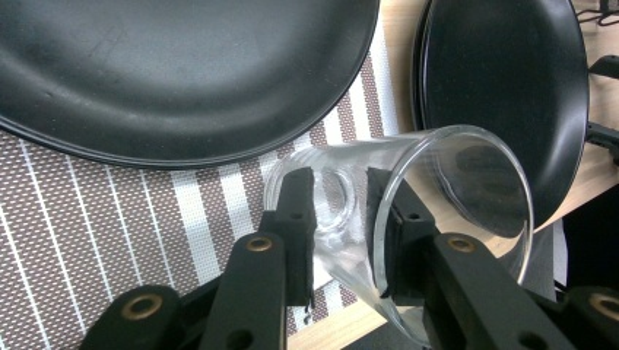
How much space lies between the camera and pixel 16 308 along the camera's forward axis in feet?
0.42

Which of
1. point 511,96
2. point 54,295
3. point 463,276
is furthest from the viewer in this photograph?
point 511,96

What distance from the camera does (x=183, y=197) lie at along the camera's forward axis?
156 millimetres

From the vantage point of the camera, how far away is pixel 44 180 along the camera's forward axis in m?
0.13

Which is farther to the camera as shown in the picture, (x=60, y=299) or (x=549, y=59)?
(x=549, y=59)

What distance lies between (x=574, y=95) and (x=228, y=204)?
0.32 m

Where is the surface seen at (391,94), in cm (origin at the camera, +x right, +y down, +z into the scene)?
(5.6, -5.6, 21.8)

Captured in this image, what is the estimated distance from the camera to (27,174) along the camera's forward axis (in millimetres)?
127

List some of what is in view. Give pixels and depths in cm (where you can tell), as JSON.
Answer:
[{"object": "tilted glass", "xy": [346, 242]}, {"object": "striped mat", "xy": [110, 219], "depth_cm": 14.2}]

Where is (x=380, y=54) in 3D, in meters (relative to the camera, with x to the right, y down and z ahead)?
(0.047, -0.081, 0.212)

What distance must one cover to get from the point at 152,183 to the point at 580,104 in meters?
0.35

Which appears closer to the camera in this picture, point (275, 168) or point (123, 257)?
point (123, 257)

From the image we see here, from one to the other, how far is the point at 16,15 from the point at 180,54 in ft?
0.18

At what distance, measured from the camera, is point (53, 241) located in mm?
132

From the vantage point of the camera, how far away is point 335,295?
0.20m

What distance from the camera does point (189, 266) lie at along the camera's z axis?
0.16 meters

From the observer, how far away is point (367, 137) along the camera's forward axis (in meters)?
0.21

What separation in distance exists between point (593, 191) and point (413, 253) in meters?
0.44
